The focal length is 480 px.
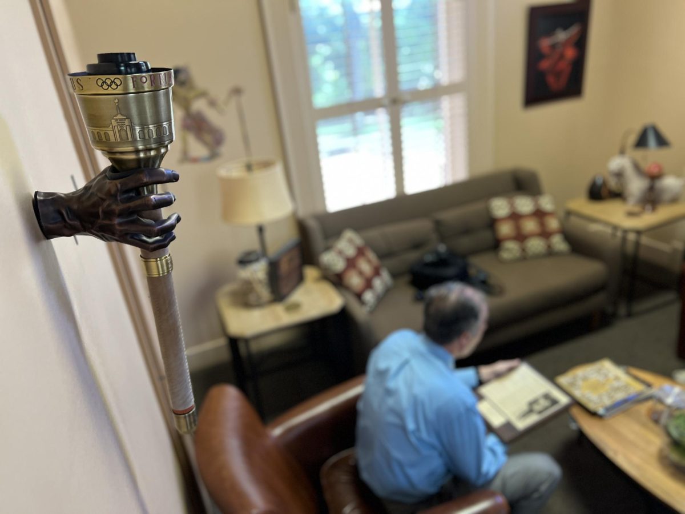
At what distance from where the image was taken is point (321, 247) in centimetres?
283

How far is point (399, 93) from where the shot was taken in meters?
3.07

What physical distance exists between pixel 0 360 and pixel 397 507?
4.81ft

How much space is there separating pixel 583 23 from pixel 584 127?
0.77m

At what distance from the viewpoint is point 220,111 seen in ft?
8.73

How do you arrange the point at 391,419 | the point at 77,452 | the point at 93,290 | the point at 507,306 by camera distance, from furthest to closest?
the point at 507,306 → the point at 391,419 → the point at 93,290 → the point at 77,452

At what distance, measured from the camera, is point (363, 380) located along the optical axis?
180 centimetres

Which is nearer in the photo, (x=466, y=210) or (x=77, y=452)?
(x=77, y=452)

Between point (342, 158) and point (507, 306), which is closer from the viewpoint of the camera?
point (507, 306)

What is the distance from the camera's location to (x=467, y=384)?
1.89m

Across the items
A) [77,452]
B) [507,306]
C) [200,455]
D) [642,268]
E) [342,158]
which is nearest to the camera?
[77,452]

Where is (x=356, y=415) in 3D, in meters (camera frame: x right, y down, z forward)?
(0.05, 0.57, 1.73)

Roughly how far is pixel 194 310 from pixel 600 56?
11.7 ft

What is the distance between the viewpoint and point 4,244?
32cm

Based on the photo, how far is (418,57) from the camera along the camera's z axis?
120 inches

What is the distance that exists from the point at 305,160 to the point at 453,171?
1.14m

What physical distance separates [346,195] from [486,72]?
4.29 feet

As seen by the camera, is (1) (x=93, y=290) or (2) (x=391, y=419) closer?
(1) (x=93, y=290)

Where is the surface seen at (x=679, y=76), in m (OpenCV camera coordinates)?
(2.31, -1.23, 3.27)

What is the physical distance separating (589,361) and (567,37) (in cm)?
237

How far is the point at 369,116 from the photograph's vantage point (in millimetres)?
3045

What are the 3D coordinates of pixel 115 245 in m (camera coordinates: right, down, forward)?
(-0.47, -0.02, 0.98)

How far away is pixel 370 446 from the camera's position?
1.48m
